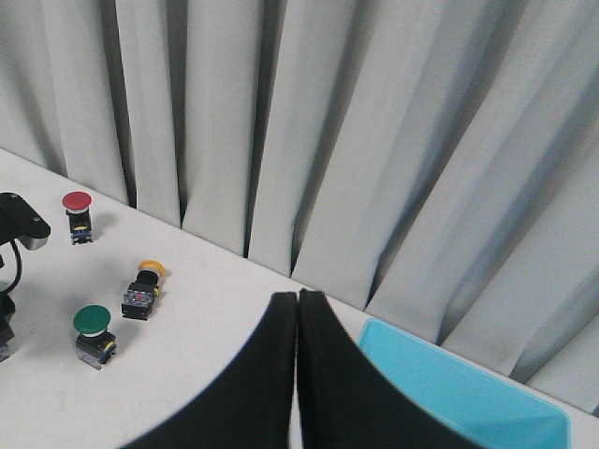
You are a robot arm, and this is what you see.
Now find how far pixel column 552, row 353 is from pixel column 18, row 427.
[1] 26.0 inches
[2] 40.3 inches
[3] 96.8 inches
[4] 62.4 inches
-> 1
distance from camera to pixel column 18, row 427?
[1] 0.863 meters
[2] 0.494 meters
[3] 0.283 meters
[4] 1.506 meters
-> 2
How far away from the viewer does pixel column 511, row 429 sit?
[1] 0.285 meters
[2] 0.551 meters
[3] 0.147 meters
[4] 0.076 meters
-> 2
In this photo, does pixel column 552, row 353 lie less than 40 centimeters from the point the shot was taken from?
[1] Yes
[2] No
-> 2
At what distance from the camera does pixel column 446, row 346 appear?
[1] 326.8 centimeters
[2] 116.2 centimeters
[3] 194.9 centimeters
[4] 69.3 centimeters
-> 4
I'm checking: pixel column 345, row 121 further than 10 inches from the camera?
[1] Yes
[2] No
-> 1
